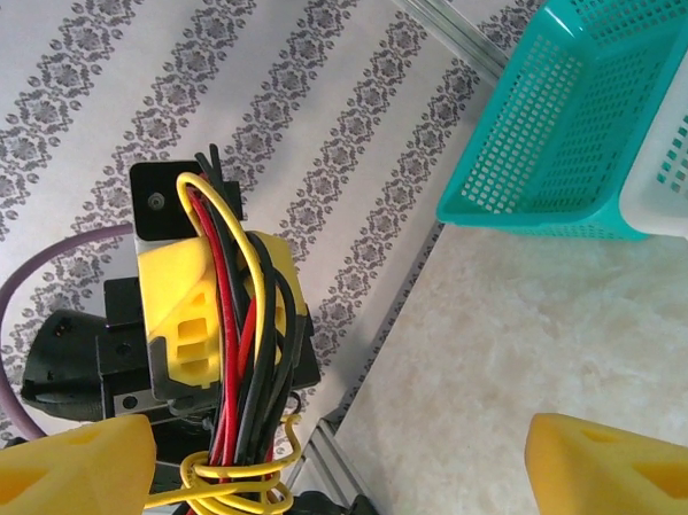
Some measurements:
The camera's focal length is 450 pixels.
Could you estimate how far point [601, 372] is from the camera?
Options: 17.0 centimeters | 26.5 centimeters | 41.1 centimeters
41.1 centimeters
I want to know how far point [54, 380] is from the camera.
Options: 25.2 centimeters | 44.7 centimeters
25.2 centimeters
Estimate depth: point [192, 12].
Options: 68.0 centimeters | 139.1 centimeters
68.0 centimeters
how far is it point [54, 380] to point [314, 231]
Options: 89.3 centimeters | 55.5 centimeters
55.5 centimeters
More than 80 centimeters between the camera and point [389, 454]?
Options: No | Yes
No
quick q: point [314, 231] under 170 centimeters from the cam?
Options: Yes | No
Yes
